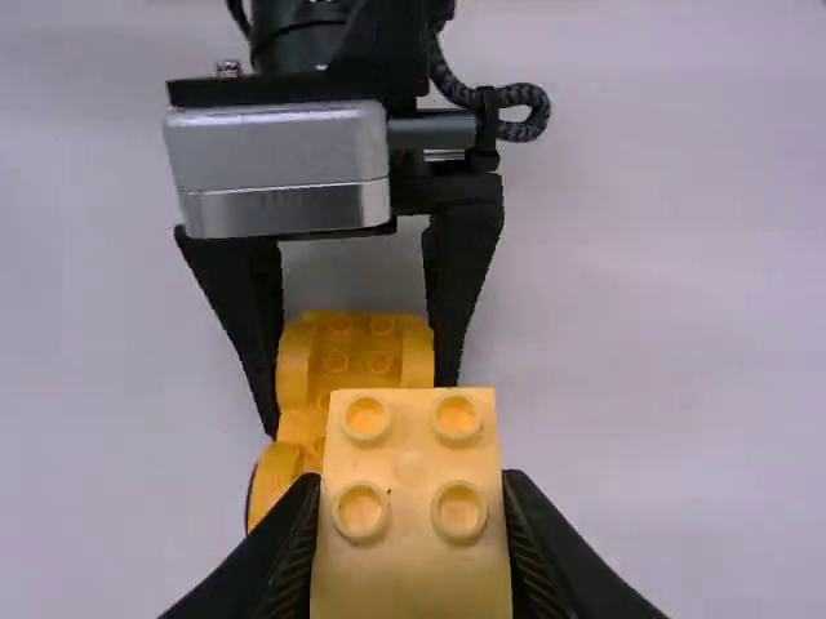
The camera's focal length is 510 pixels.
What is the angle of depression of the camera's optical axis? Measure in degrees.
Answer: 57 deg
